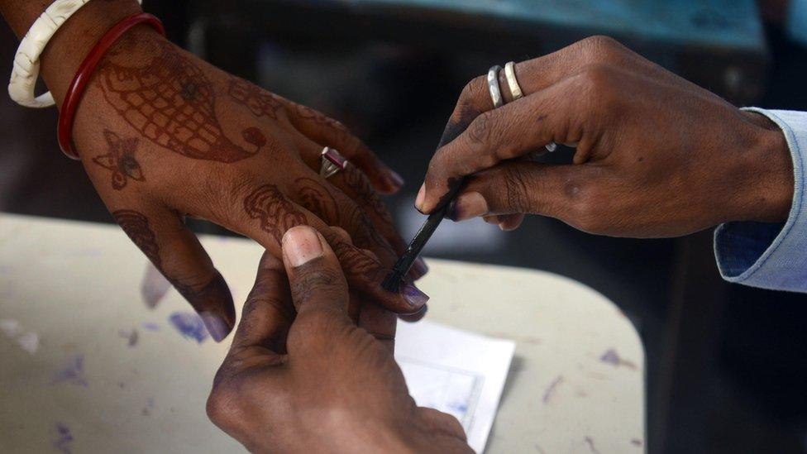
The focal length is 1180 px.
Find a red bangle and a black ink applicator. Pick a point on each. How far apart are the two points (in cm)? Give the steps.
Red bangle: at (88, 74), depth ≈ 48.0 cm
Black ink applicator: at (418, 244), depth ≈ 46.0 cm
Offset in the image plane ≈ 15.0 cm
Depth offset = 48.0 - 46.0 = 2.0 cm
Total distance = sqrt(offset in the image plane^2 + depth offset^2) = sqrt(15.0^2 + 2.0^2) = 15.1 cm
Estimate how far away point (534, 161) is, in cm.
45.6
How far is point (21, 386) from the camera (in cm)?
49.7
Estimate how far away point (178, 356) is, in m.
0.516
